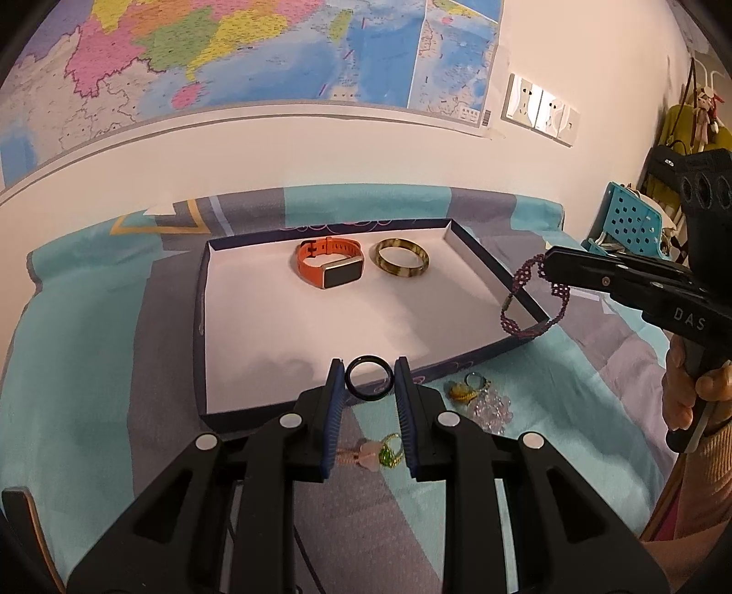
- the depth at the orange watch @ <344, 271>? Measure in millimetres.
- approx. 259 mm
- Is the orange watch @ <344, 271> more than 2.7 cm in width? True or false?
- true
